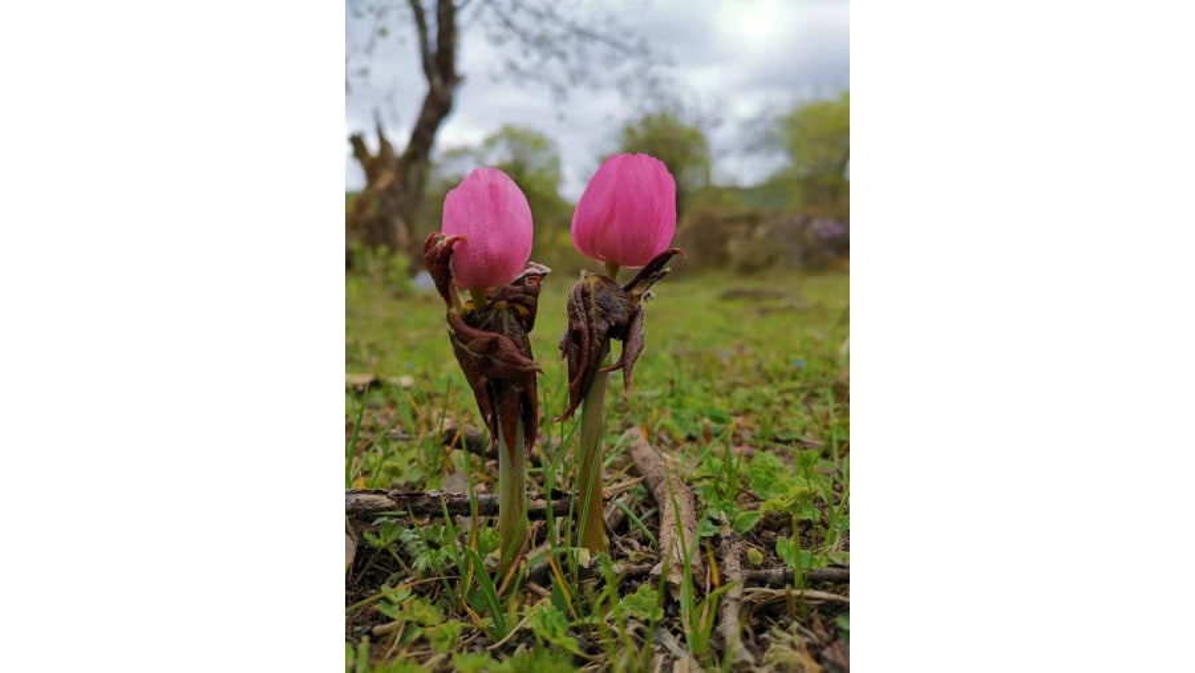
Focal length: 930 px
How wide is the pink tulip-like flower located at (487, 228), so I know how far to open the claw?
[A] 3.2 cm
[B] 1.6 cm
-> A
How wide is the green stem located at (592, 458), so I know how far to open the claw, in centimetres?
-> 1.0 cm
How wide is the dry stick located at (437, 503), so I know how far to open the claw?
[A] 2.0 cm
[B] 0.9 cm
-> B
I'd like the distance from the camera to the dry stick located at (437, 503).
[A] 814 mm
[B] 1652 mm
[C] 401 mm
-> C
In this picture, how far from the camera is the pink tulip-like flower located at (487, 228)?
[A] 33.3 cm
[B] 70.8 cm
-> A
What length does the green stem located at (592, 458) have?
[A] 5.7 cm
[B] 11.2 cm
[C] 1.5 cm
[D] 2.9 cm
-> B
